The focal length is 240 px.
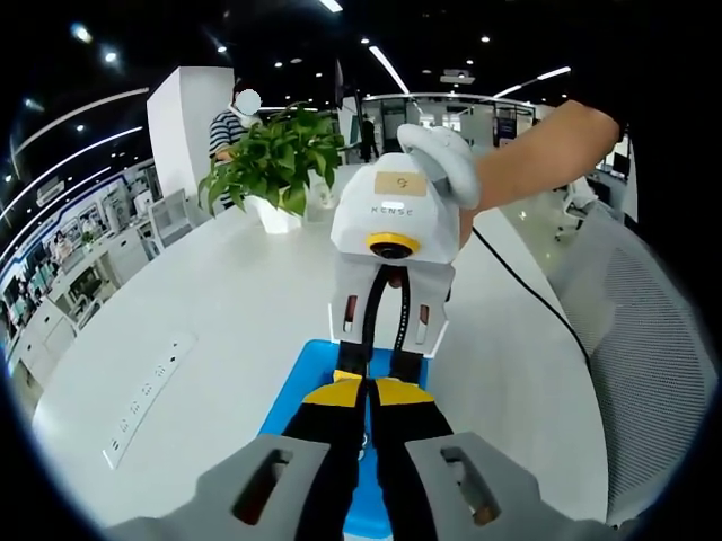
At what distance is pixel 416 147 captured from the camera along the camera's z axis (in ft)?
0.37

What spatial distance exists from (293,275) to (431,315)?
338mm

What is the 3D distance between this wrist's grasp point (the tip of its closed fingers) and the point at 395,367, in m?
0.04

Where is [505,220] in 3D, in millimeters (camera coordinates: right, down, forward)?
(389, -140, 567)

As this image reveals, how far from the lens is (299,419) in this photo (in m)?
0.07

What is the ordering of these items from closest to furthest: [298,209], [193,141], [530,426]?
1. [530,426]
2. [298,209]
3. [193,141]

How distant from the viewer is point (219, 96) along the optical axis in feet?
7.21

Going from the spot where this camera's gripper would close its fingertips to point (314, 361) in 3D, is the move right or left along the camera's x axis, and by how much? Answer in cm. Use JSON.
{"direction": "left", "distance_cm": 5.6}

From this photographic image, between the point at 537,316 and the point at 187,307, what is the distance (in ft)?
2.04

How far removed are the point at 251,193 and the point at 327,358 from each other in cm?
42.2

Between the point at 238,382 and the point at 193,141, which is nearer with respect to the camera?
the point at 238,382

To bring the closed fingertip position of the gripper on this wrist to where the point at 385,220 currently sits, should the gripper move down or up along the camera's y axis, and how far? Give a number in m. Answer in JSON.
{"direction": "up", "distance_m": 0.082}

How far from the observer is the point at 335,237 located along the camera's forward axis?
13.2cm

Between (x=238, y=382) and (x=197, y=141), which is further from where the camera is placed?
(x=197, y=141)

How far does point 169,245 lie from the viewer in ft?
5.62

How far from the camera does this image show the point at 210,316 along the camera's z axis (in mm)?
356

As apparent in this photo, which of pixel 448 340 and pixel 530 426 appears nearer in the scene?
pixel 530 426

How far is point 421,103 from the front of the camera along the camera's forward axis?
15.722 feet

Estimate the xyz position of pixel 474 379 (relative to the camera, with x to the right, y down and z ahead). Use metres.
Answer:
(0.120, 0.119, 0.223)

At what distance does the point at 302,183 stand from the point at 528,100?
6.63 meters

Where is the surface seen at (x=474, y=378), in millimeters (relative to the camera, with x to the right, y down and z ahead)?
(120, 118, 224)

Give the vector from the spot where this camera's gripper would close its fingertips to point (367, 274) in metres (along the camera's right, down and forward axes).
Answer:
(-0.002, -0.056, 0.053)

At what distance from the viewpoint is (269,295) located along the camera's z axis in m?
0.39

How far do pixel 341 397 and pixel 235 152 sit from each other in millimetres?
619

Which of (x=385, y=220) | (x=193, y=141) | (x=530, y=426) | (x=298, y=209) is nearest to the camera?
(x=385, y=220)

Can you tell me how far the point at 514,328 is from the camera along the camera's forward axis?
0.27 meters

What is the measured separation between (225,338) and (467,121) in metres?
6.48
